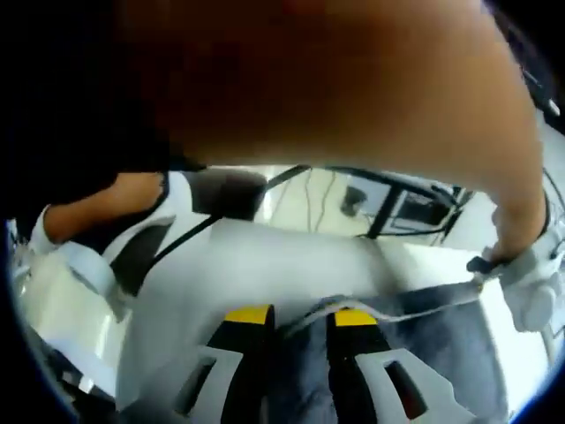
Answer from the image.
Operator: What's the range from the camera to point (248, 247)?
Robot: 19.3 cm from the camera.
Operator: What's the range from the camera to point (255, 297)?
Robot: 14.7 cm from the camera.
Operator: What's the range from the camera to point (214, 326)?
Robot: 11.3 cm from the camera.
